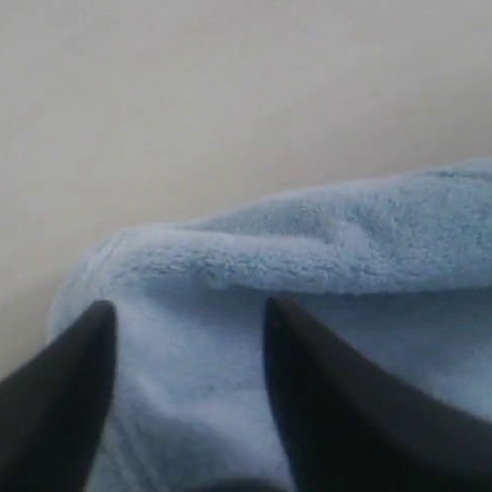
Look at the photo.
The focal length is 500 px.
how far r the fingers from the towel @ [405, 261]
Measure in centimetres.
about 8.3 cm
